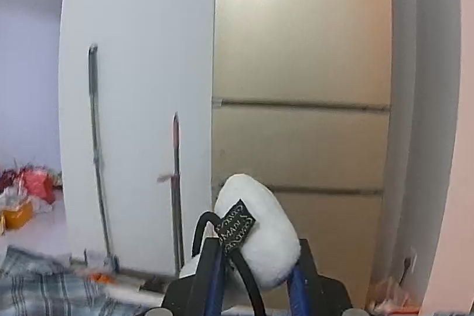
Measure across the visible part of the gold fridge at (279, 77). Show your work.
True size ≈ 51.8 cm
Endpoints: (213, 76), (392, 81)
Size in pixels = √((392 - 213)² + (81 - 76)²) = 179 px
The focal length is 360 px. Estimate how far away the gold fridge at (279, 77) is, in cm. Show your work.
Distance = focal length · true size / size in pixels = 360 · 51.8 / 179 = 104.2 cm
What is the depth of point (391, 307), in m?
1.232
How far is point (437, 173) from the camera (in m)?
1.173
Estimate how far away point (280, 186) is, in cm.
105.8
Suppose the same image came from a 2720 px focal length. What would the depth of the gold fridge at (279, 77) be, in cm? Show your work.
Distance = focal length · true size / size in pixels = 2720 · 51.8 / 179 = 787.1 cm
